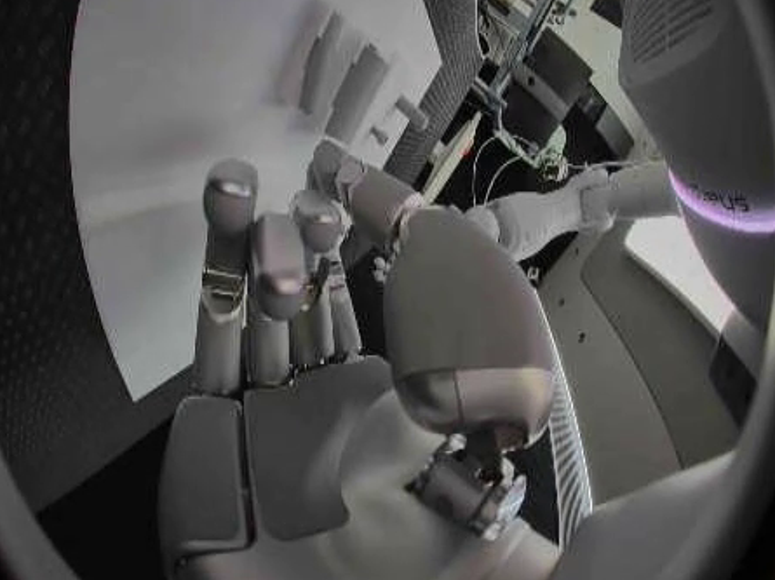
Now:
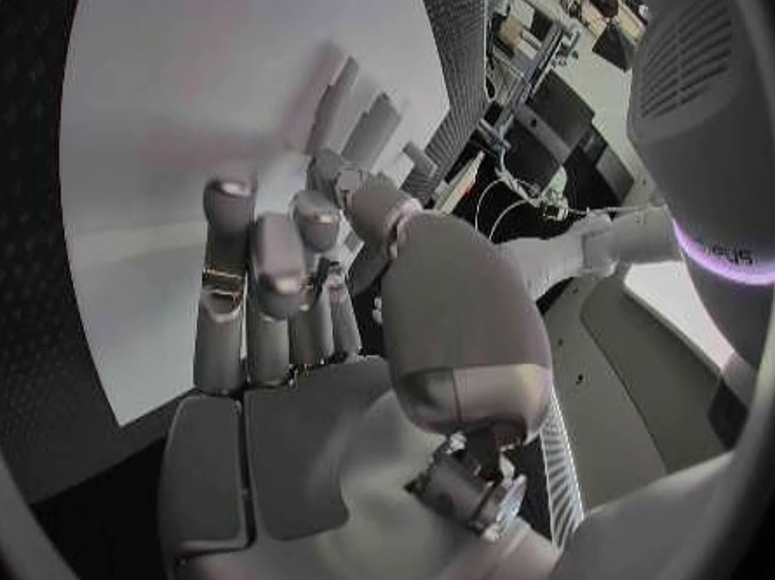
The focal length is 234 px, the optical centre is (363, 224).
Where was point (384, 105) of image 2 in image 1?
[371, 55]
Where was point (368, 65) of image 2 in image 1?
[354, 18]
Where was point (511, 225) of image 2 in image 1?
[509, 180]
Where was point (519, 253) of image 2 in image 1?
[518, 209]
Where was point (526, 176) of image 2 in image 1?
[524, 134]
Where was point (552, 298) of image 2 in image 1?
[552, 259]
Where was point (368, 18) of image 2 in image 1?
out of view
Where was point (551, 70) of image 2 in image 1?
[547, 28]
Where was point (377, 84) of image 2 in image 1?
[363, 35]
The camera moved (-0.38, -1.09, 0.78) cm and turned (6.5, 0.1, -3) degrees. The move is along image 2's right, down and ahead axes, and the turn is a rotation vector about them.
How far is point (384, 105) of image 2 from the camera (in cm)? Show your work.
Match in image 1: (371, 55)
Lens distortion: too large to triangulate
Depth by eye ≈ 14.7 cm
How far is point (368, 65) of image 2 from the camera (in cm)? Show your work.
Match in image 1: (354, 18)
Lens distortion: too large to triangulate
Depth by eye ≈ 14.7 cm
